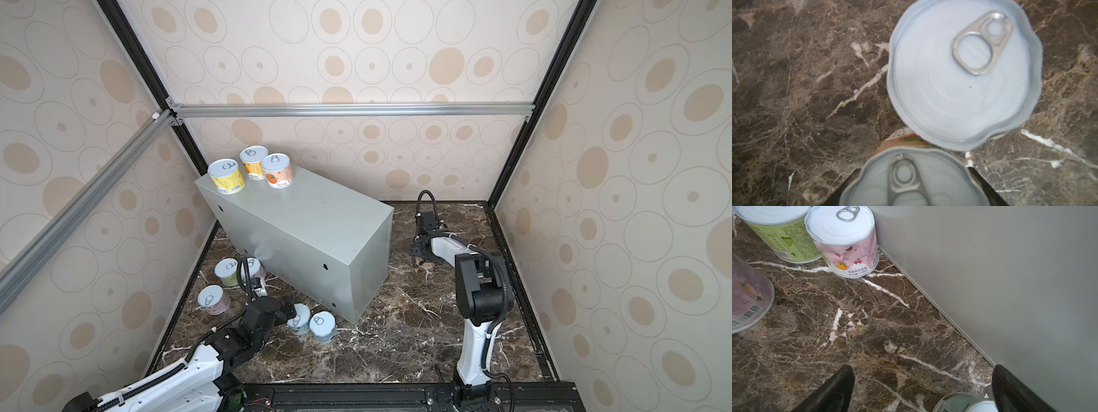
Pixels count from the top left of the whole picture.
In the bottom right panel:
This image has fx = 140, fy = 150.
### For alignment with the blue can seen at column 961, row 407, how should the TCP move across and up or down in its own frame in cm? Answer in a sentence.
Shift 3.5cm right and 4.6cm down.

